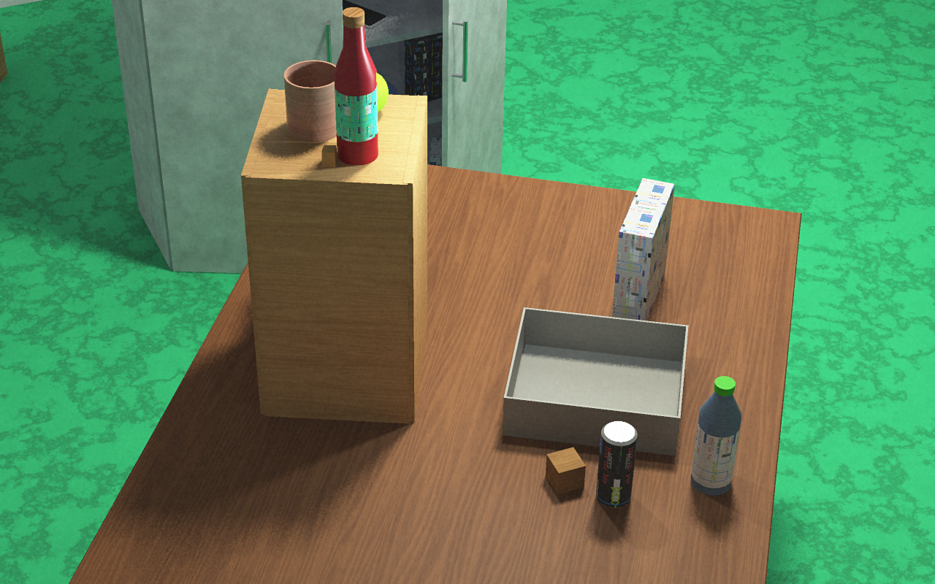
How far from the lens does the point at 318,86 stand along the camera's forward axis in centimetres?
245.0

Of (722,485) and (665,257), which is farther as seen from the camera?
(665,257)

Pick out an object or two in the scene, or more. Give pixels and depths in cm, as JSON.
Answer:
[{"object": "block", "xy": [329, 155], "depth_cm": 234.9}, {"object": "box", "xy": [643, 250], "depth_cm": 270.2}]

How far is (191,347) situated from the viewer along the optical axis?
12.601 feet

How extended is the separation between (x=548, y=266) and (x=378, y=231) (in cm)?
63.2

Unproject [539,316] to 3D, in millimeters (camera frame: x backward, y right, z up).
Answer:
(-2719, 120, -41)

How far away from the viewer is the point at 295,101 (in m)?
2.381

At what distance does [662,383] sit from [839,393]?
1.187 meters

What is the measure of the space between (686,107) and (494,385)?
226.9 cm

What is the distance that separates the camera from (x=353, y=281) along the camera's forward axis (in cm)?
243.6

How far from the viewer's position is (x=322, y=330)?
2.496 metres

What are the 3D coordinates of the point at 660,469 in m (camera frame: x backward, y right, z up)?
(-2.522, 0.299, -0.275)

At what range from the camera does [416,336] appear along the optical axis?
2539mm

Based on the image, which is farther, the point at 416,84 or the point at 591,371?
the point at 416,84

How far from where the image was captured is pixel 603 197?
3127 millimetres

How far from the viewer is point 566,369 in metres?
2.708

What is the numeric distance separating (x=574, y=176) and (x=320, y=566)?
7.472 feet

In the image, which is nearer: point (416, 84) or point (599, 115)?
point (416, 84)
